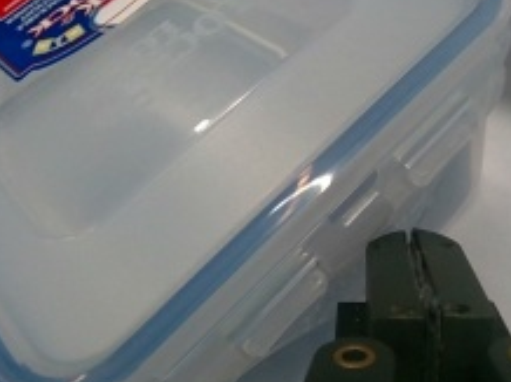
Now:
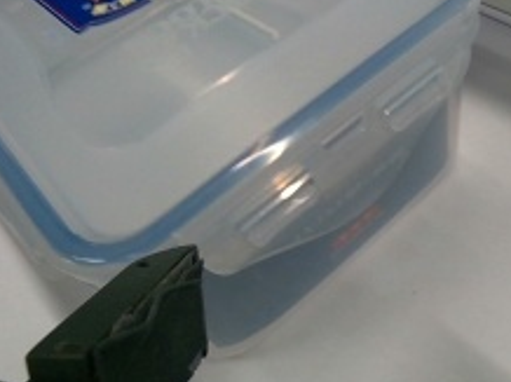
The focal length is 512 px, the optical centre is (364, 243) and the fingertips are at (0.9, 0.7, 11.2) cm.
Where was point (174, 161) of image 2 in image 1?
[154, 240]
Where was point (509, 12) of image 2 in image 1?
out of view
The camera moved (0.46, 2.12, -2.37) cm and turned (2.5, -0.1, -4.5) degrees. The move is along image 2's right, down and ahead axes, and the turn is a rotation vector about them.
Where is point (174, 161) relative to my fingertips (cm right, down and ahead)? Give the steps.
Same point in image 1: (154, 240)
Lens distortion: small
With the camera's turn undone = (154, 240) rotated by (-2.5, 0.1, 4.5) degrees = (155, 246)
Parallax in y = 246 − 161 = 85 px
Pixels from centre = 246 − 243 = 3 px
Depth = (focal length × move down − pixels from centre × move ahead) ÷ parallax = (512 × 2.12 − 3 × (-2.37)) ÷ 85 = (1085.44 − (-7.11)) ÷ 85 = 1092.55 ÷ 85 = 12.9 cm
Right of the camera = (x − centre x) × depth ÷ focal length = (174 − 364) × 12.9 ÷ 512 = -4.8 cm
Down from the camera = (y − centre y) × depth ÷ focal length = (161 − 243) × 12.9 ÷ 512 = -2.1 cm
From the fingertips = (right, down, depth) − fingertips = (-4.8, -2.1, 12.9) − (0.9, 0.7, 11.2) = (-5.7, -2.8, 1.7) cm
Between the fingers? no
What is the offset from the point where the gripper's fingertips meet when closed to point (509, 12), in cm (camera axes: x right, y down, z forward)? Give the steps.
Same point in image 1: out of view, so can't triangulate
Estimated depth ≈ 21.5 cm
Right of the camera = (x − centre x) × depth ÷ focal length = (509 − 364) × 21.5 ÷ 512 = 6.1 cm
Down from the camera = (y − centre y) × depth ÷ focal length = (12 − 243) × 21.5 ÷ 512 = -9.7 cm
From the fingertips = (right, down, depth) − fingertips = (6.1, -9.7, 21.5) − (0.9, 0.7, 11.2) = (5.2, -10.4, 10.3) cm
Between the fingers? no
